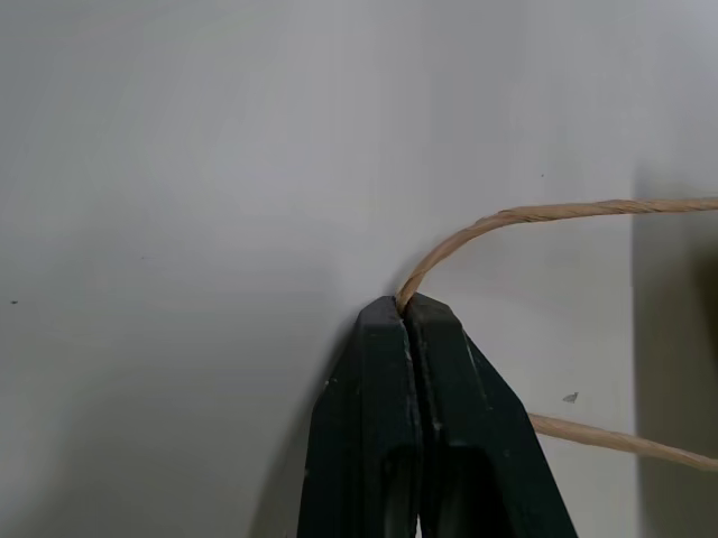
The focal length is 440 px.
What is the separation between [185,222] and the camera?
89 mm

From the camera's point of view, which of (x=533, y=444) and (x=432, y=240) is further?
(x=432, y=240)

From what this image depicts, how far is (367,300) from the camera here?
0.332 feet

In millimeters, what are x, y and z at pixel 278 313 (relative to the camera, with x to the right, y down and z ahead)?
(-15, 10, 93)

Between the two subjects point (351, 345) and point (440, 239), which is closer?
point (351, 345)

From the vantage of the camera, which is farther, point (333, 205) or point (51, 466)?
point (333, 205)

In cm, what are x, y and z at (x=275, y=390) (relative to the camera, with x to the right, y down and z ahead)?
(-1.6, 2.5, 9.0)

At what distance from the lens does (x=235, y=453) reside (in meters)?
0.084

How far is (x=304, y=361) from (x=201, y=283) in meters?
0.027

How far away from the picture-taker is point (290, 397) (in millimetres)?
91

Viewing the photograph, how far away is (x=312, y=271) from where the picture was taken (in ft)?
0.319

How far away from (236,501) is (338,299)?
0.045 metres

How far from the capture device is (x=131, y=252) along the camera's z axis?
0.278 feet

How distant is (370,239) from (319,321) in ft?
0.075

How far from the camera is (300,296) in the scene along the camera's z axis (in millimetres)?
95

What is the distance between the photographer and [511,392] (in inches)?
2.63

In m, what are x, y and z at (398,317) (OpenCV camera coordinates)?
(0.008, 0.009, 0.081)

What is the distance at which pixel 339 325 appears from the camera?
0.098 meters

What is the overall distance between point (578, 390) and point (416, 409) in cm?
7.6

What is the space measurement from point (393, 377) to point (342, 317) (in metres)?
0.033
